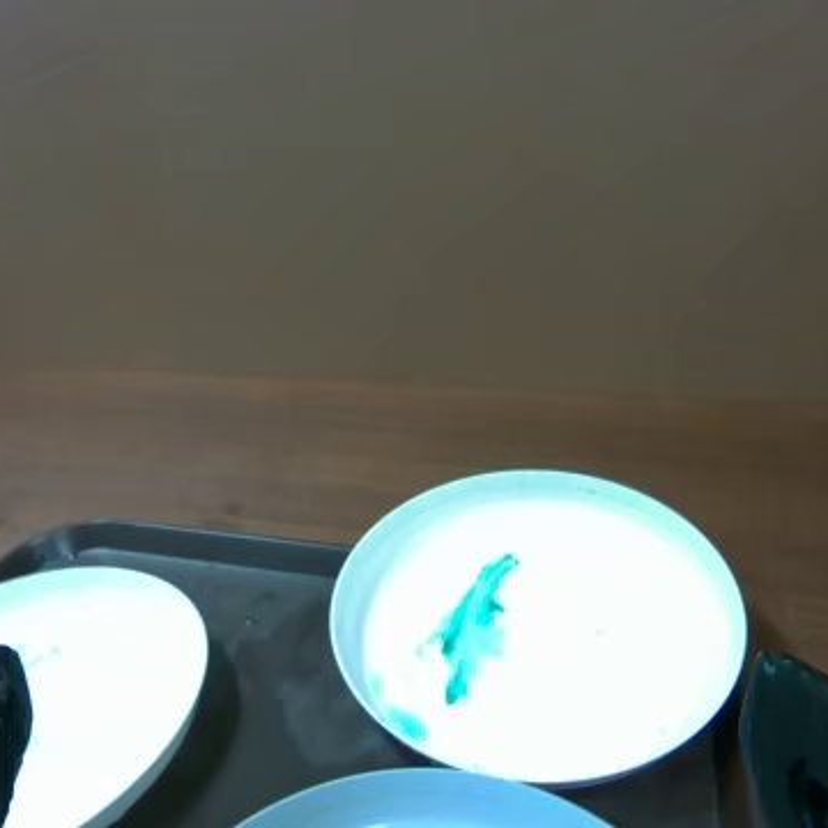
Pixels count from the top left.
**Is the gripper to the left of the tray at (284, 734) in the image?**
No

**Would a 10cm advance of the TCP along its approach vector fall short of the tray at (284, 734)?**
Yes

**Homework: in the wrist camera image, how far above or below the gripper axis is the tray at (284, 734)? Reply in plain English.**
Aligning the fingers with the tray at (284, 734), as seen in the wrist camera, takes a vertical move of 19cm down.

